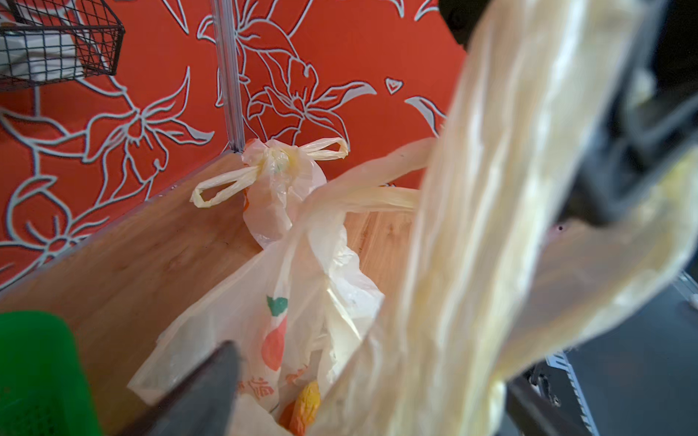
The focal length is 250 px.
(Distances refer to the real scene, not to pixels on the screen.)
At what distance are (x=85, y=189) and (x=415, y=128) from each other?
682 mm

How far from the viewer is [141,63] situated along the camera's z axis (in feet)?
1.526

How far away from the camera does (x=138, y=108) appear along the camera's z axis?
1.594ft

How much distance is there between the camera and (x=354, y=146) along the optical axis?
0.702 meters

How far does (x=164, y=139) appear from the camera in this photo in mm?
557

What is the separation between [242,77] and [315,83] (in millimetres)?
215

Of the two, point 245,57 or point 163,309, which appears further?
point 245,57

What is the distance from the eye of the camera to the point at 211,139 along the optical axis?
2.267 feet

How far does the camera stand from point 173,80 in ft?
1.760

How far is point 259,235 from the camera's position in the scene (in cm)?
44.5

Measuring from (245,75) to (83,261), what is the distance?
1.734 feet

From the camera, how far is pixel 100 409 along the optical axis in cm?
28.7

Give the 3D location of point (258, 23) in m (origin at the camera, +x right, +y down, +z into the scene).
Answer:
(-0.221, -0.444, 0.594)

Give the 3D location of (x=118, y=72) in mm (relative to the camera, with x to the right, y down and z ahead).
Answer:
(-406, -240, 436)

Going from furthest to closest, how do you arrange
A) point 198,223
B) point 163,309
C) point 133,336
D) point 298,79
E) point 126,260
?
point 298,79 > point 198,223 > point 126,260 > point 163,309 > point 133,336

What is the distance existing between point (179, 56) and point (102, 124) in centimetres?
20.8

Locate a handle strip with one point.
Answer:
[492, 196]

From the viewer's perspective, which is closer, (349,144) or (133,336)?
(133,336)
